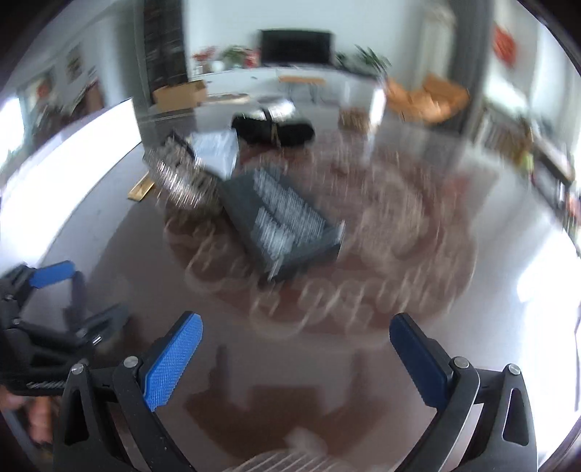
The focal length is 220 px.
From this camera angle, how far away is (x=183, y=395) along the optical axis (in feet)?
0.33

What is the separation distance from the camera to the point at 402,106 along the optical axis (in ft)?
4.58

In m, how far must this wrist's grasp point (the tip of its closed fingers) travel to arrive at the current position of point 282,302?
0.02

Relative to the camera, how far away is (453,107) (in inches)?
53.34

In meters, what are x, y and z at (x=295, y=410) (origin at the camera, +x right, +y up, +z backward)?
(0.001, -0.091, -0.103)

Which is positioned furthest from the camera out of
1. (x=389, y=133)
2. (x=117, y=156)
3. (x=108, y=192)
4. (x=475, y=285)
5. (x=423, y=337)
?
(x=389, y=133)

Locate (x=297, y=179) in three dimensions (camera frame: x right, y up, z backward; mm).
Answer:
(4, 77, -237)

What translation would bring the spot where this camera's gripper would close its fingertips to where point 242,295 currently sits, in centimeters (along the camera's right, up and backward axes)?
(-3.6, 0.5, -1.9)

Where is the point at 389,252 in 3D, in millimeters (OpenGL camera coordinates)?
(80, -3, -178)

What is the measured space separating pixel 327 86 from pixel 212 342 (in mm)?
2840

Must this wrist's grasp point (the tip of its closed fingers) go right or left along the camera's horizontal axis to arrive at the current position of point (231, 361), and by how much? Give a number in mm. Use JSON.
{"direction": "left", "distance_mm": 39}

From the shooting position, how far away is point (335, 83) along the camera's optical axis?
6.794ft

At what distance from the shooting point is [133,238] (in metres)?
0.17

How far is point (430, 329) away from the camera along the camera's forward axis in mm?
134

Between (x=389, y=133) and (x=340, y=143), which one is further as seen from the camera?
(x=389, y=133)

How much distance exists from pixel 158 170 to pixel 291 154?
0.584ft

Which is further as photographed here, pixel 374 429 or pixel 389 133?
pixel 389 133

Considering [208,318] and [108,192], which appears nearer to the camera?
[208,318]

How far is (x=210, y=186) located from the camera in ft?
0.60

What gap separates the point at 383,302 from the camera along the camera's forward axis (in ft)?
0.49

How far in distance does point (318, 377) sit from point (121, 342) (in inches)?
5.47

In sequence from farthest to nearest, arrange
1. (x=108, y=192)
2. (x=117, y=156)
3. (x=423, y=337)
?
(x=117, y=156) → (x=108, y=192) → (x=423, y=337)

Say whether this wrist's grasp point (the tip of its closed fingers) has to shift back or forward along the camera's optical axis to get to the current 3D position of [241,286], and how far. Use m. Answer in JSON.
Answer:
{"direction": "forward", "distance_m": 0.023}

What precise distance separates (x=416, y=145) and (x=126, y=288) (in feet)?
1.59

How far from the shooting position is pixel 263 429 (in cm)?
9.4

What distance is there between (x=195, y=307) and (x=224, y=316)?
0.076ft

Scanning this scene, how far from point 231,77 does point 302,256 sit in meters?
3.03
